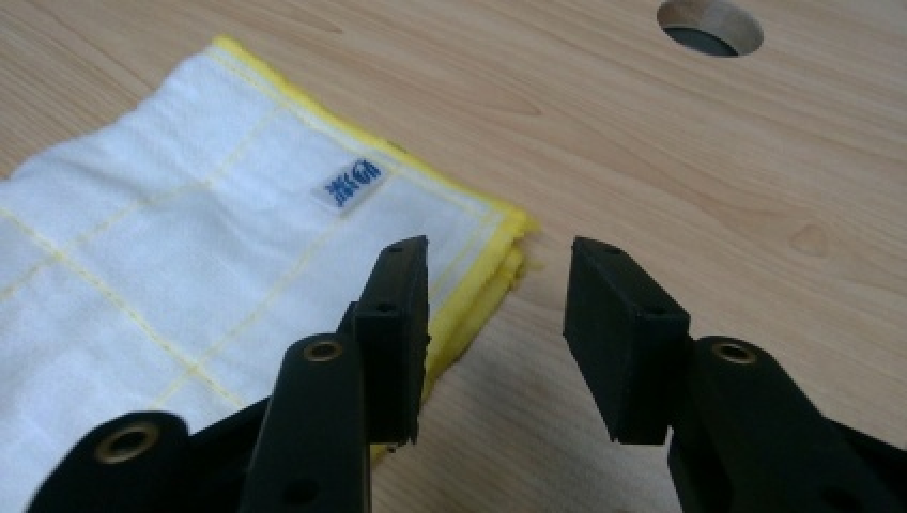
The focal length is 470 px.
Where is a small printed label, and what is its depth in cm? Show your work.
Location: (341, 191)
Endpoints: (325, 205), (373, 165)
Size in the image = sqrt((373 - 325)^2 + (205 - 165)^2) = 62 px
Physical size: about 2.1 cm
Distance from the camera = focal length * physical size / size in the image = 470 * 2.1 / 62 = 15.9 cm
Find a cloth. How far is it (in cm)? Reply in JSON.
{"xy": [200, 223], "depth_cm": 14.2}
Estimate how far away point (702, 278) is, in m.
0.147
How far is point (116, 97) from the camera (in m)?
0.180
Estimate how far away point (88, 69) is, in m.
0.188
